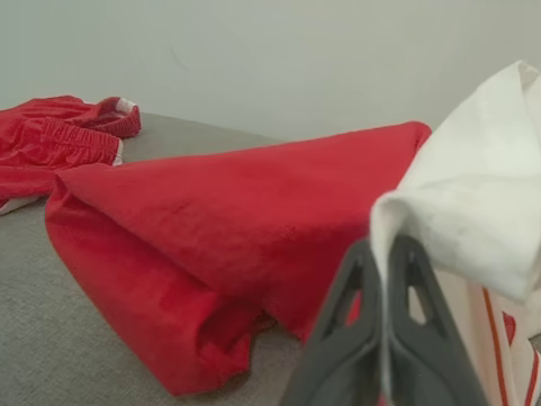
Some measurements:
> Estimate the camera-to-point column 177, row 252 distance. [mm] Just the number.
240
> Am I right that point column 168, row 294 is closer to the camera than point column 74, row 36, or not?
yes
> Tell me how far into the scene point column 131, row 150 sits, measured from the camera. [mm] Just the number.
517
